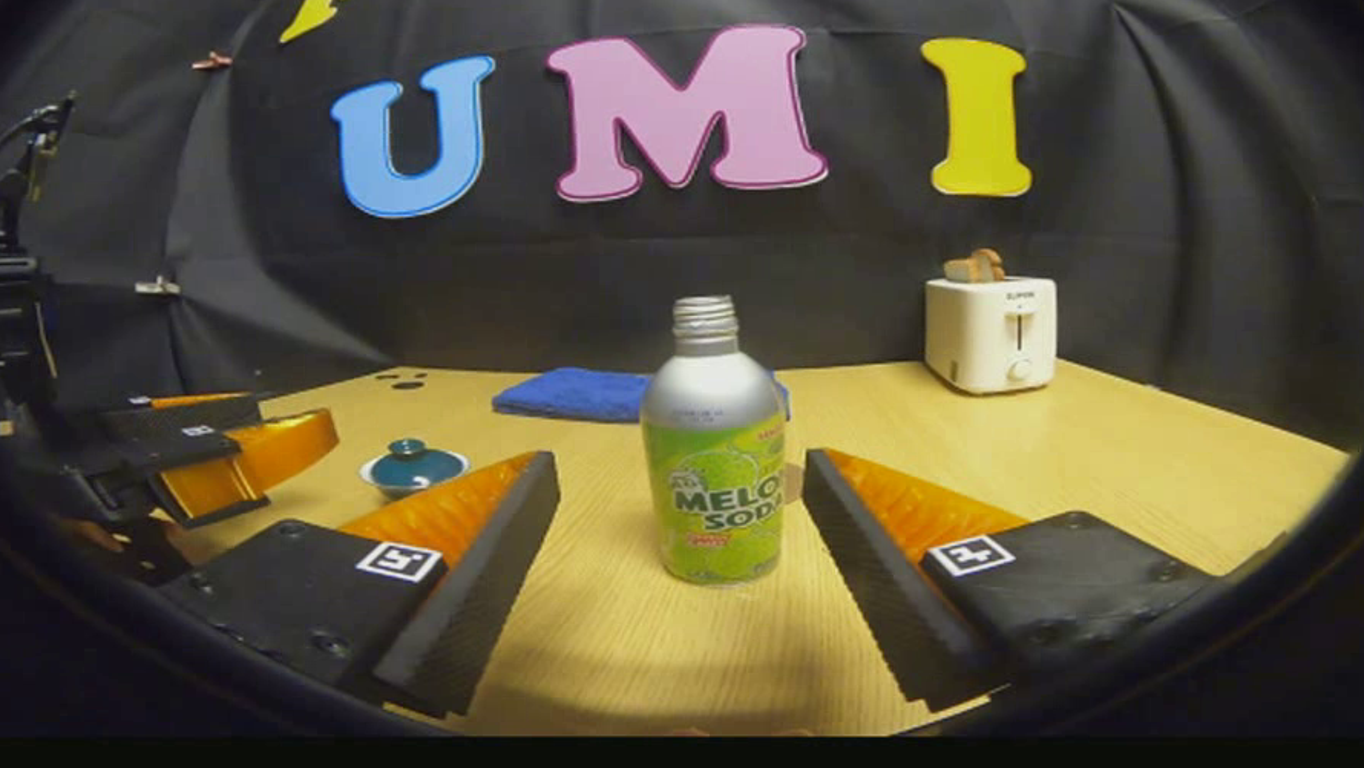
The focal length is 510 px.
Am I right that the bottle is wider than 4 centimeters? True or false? true
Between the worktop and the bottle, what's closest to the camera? bottle
